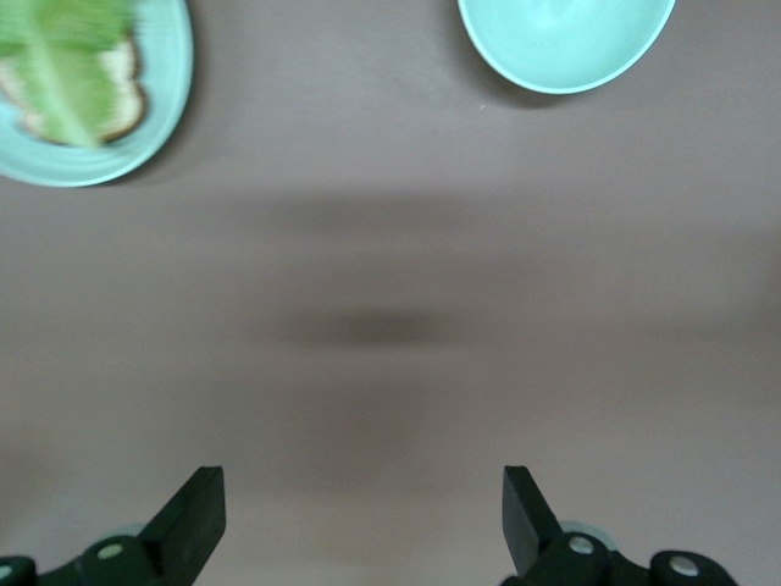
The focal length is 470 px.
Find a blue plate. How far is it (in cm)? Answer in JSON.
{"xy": [552, 45], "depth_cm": 32.2}
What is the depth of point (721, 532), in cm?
47.8
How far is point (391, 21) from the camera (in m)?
0.33
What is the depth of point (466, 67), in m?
0.34
